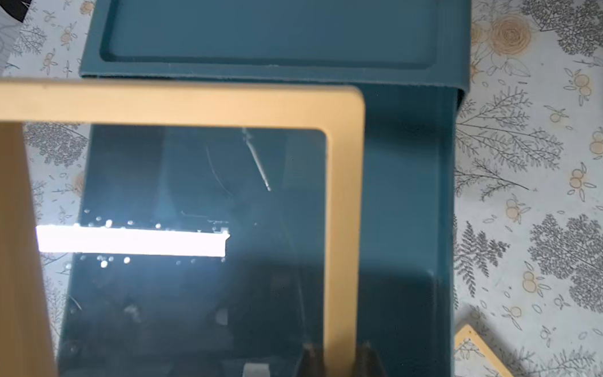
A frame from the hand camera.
<question>I need to know which is nearer the camera, the point at x=561, y=261 or the point at x=127, y=6.</question>
<answer>point at x=127, y=6</answer>
<question>Along the viewing direction, how far away is the point at x=558, y=125, in mm? Digits only.</question>
<answer>332</answer>
<question>Which has the lower depth value, the point at x=120, y=21 or the point at x=575, y=183?</question>
<answer>point at x=120, y=21</answer>
<question>Is the point at x=259, y=119 at a shallower depth than the point at x=530, y=98?</question>
<answer>yes</answer>
